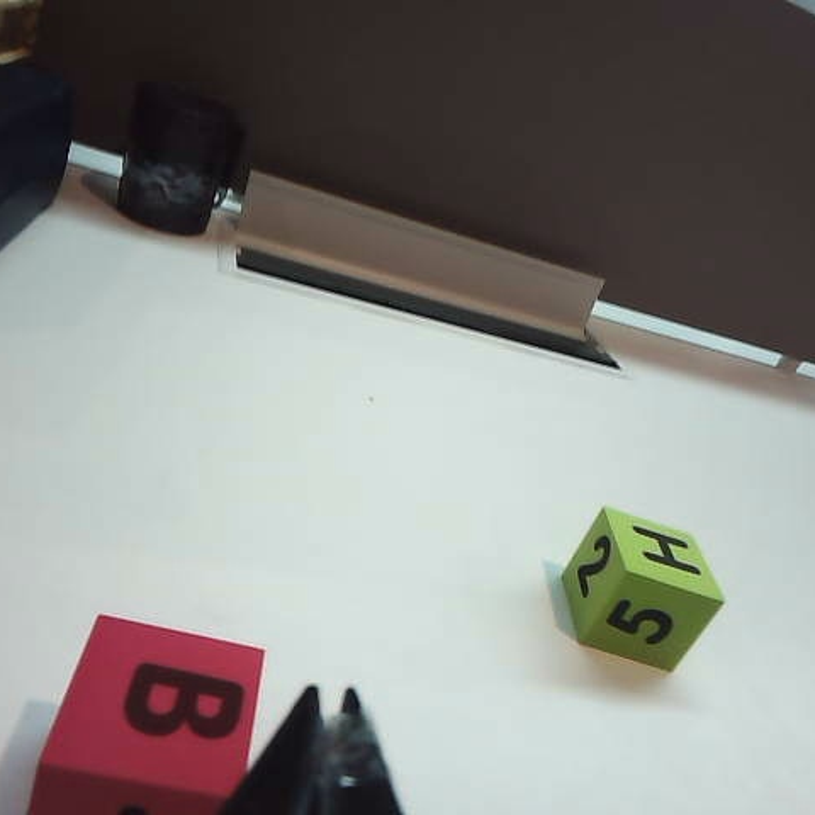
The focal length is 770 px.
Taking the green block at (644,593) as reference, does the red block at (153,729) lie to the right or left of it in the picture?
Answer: left
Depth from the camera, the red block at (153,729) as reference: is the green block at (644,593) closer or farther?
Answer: farther
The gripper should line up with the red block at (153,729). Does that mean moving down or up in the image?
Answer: down
